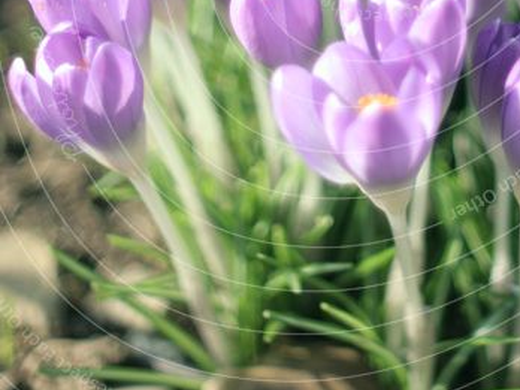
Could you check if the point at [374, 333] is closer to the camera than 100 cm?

yes

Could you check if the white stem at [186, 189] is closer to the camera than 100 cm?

yes

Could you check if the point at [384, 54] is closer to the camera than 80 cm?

yes

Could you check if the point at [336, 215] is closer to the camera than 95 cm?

yes

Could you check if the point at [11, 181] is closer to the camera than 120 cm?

yes

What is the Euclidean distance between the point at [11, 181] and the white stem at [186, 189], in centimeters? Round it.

10 cm

